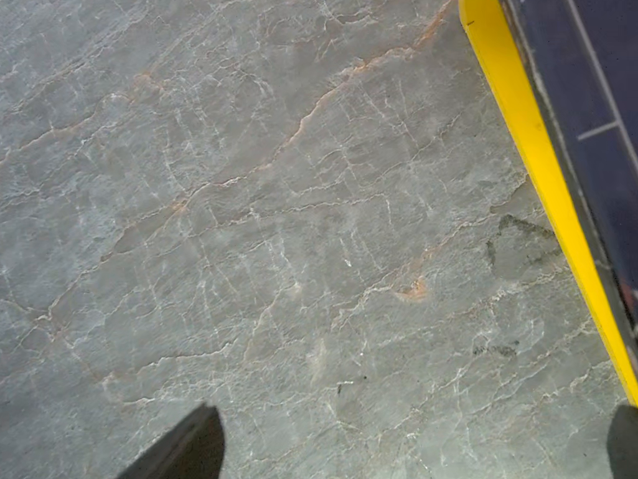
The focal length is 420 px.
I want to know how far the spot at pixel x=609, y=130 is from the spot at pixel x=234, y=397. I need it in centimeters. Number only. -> 28.7
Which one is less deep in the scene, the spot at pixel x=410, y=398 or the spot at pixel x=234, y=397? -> spot at pixel x=410, y=398
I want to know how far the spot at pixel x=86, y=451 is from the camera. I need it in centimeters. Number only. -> 35.2
